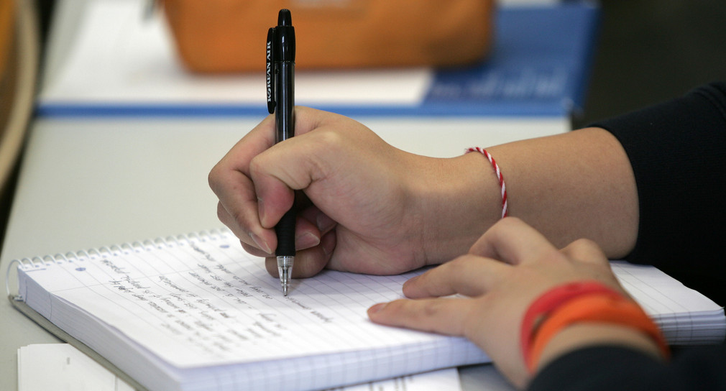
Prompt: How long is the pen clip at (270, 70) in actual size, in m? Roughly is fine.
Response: 0.04 metres

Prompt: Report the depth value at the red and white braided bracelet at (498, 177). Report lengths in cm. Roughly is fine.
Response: 56 centimetres

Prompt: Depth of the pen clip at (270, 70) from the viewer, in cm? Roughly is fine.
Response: 54 centimetres

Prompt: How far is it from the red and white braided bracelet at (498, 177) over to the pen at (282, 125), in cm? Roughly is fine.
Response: 11 centimetres

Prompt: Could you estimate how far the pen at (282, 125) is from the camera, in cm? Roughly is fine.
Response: 53 centimetres

